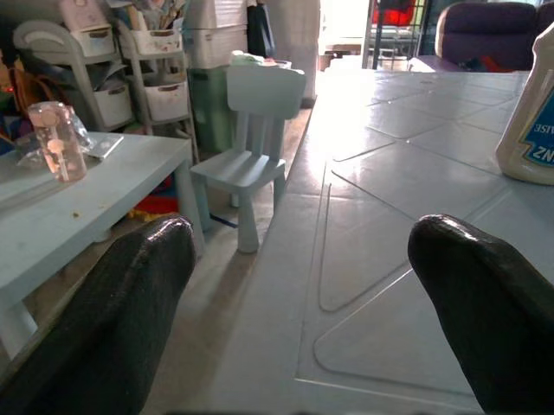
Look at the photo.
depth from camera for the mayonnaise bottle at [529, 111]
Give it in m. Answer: 0.250 m
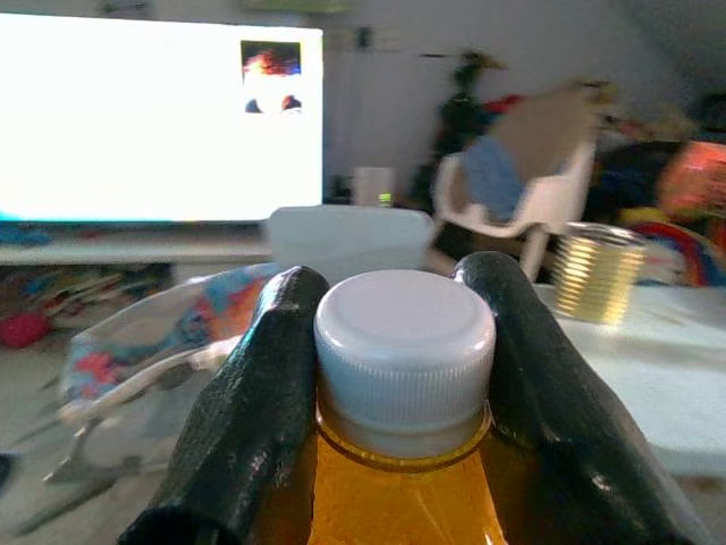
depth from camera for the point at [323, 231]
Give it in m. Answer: 0.983 m
